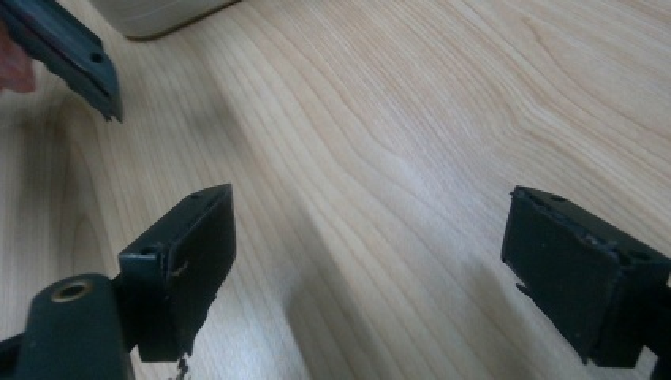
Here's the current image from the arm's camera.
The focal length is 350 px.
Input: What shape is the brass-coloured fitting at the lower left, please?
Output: It is a round ring.
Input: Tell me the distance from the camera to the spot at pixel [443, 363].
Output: around 101 millimetres
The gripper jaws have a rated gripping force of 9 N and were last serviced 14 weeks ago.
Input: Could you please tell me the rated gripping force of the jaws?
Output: 9 N
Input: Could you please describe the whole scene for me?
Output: A light surface with a wood-grain pattern fills most of the view, with two dark gripper jaws reaching in from the lower left and right. A dark, long object comes in at the upper left, and part of a pale object with a rounded corner shows at the top edge. Nothing is held between the jaws.
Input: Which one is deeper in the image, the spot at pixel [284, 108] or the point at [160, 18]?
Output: the point at [160, 18]
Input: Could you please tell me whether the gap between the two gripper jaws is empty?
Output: Yes, it is empty.
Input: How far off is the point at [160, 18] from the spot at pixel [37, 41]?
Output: around 104 millimetres
